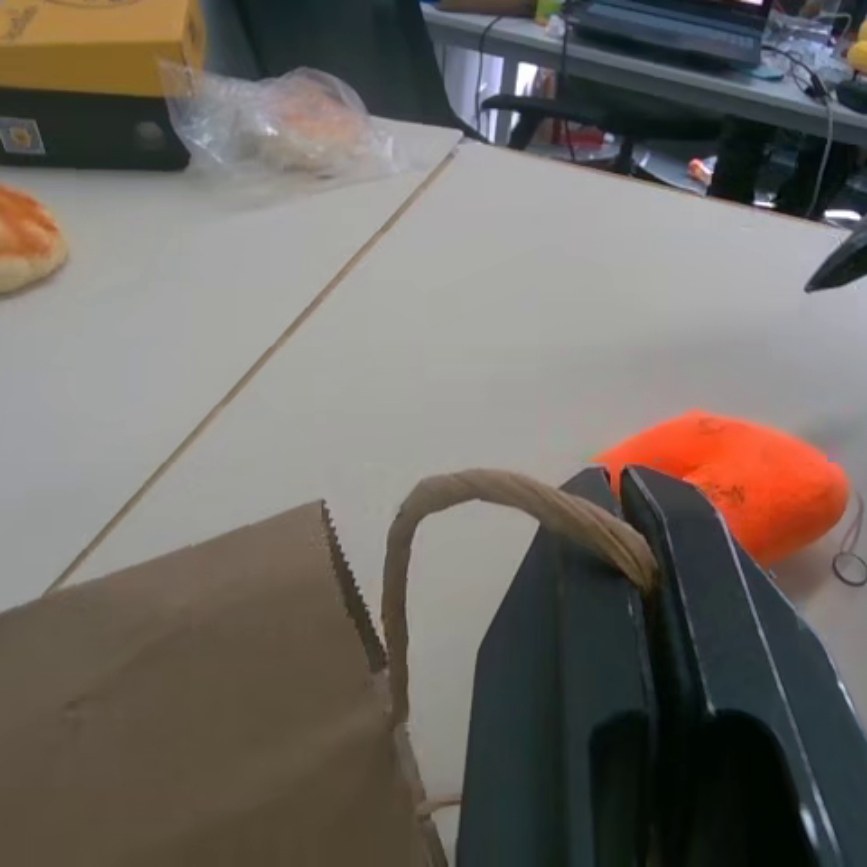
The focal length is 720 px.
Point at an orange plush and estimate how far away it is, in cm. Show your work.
Pixel: (777, 492)
Edge pixels: (645, 431), (829, 527)
Size in the image = √((829 − 645)² + (527 − 431)²) = 208 px
Real size ≈ 9.1 cm
Distance from the camera = focal length × real size / size in the image = 720 × 9.1 / 208 = 31.5 cm
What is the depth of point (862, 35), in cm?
120.0
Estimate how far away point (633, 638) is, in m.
0.061
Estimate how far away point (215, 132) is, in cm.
54.2
